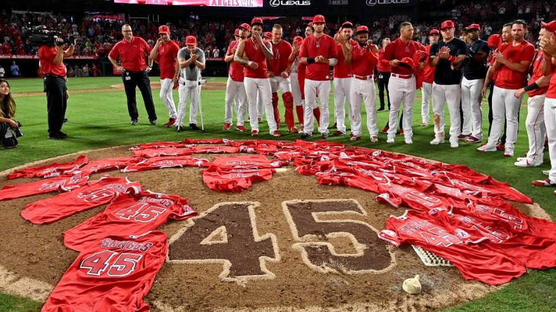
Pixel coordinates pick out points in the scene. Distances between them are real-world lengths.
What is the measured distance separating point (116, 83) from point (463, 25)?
84.2ft

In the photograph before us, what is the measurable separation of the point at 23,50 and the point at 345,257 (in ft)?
99.0

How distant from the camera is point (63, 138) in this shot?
9.39m

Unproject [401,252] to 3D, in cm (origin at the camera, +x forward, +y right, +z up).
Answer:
(413, 119, -94)

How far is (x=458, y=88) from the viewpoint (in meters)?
8.87

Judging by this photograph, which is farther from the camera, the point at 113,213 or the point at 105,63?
the point at 105,63

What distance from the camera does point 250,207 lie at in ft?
16.8

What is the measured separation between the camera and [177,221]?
472cm

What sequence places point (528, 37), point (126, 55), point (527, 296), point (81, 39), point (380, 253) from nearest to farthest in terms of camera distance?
point (527, 296), point (380, 253), point (126, 55), point (528, 37), point (81, 39)

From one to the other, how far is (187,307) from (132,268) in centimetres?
75

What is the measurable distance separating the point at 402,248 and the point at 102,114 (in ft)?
37.2

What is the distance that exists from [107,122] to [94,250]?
27.6 feet

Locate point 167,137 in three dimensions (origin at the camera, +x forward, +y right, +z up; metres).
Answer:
(9.69, -2.50, 0.41)

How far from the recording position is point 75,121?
1170 cm

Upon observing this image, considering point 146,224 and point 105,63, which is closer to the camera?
point 146,224

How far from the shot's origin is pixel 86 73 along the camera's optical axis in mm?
29659

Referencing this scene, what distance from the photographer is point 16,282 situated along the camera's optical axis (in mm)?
3572

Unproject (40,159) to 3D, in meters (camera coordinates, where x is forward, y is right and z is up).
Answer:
(7.61, -4.21, -0.07)

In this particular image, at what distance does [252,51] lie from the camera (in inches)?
378

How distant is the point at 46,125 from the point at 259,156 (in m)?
6.73

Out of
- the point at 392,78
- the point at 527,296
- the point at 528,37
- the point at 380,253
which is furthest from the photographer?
the point at 528,37

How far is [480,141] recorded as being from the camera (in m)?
9.36
